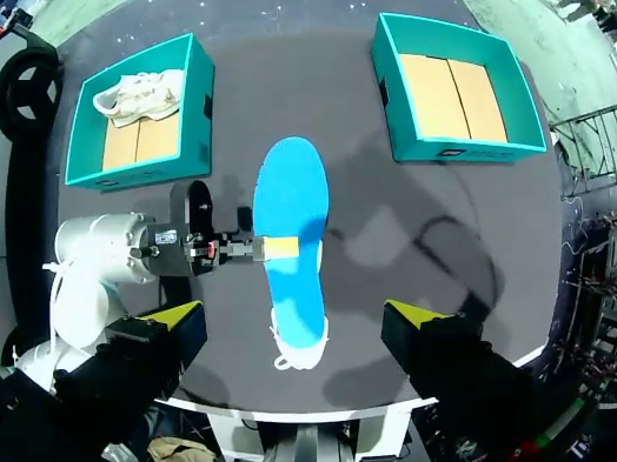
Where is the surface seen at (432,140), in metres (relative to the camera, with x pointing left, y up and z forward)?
(-0.205, 0.144, 0.353)

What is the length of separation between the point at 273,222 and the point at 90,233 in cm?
25.7

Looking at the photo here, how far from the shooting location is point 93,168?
0.48 metres

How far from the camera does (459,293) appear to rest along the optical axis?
1.647 ft

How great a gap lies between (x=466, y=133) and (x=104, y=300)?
76.7 centimetres

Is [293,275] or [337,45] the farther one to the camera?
[337,45]

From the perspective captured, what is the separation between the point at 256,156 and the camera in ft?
1.66

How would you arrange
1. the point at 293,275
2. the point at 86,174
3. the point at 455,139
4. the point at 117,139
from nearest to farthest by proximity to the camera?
the point at 293,275 < the point at 455,139 < the point at 86,174 < the point at 117,139

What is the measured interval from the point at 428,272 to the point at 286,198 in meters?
0.38

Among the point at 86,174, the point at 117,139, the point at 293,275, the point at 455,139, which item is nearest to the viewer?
the point at 293,275

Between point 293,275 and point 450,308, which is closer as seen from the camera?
point 293,275

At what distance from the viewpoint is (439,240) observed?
49.8cm

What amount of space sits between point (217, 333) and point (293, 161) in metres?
0.44

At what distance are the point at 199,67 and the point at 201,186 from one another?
0.34 m

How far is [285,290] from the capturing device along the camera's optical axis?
28.4cm

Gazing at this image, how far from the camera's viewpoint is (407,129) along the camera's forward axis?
1.272ft

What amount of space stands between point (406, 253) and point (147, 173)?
573 mm

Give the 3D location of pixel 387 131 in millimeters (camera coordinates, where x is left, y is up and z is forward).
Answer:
(-175, 214, 492)

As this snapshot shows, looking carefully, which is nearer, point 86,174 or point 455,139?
point 455,139

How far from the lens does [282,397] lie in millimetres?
524

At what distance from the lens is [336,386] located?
51.9cm

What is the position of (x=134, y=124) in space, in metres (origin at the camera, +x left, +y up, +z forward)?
(0.464, 0.283, 0.505)

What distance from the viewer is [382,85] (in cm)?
46.4
